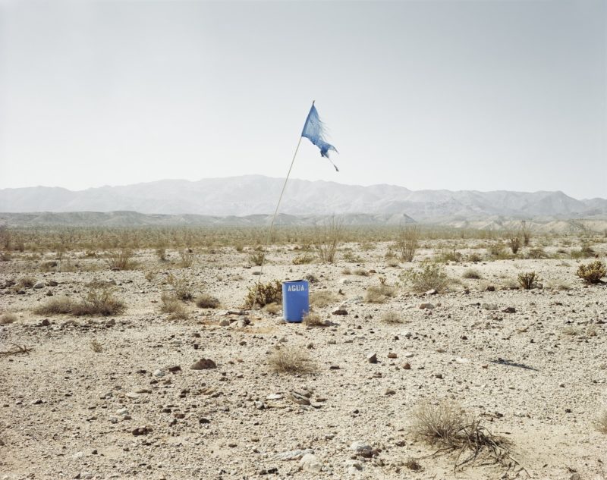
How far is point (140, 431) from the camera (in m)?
5.266
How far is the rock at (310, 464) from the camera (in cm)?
455.1
